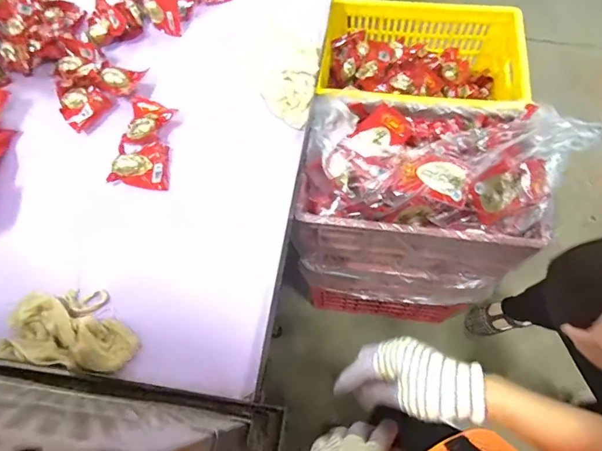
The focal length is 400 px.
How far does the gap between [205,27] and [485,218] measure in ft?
2.50

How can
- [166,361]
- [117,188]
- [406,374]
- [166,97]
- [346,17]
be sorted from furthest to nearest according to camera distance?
[346,17] > [166,97] > [117,188] > [166,361] > [406,374]

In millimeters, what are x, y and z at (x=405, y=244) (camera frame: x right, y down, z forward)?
(215, 40, 805)

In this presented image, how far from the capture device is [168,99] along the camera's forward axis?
0.87 m

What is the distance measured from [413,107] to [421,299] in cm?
52.3

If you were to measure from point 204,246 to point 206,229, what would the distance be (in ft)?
0.11

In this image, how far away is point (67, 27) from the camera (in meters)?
0.94

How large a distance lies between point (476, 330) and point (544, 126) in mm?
841

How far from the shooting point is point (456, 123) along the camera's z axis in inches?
31.92

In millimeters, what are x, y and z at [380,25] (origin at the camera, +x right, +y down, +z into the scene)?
(209, -522, 1029)

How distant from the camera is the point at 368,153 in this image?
768 millimetres

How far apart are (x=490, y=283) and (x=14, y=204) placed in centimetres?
100.4

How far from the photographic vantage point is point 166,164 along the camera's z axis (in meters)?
0.78

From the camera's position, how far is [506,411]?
343 mm

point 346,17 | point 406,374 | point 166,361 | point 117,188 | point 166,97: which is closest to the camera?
point 406,374

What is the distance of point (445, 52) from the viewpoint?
40.95 inches

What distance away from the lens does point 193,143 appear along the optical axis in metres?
0.80

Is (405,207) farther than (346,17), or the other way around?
(346,17)

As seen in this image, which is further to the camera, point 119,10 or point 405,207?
point 119,10

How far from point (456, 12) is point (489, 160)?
497 millimetres

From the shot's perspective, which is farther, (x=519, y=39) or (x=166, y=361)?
(x=519, y=39)

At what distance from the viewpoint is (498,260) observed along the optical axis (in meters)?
0.83

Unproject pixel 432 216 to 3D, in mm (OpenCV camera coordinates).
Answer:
(248, -17, 737)
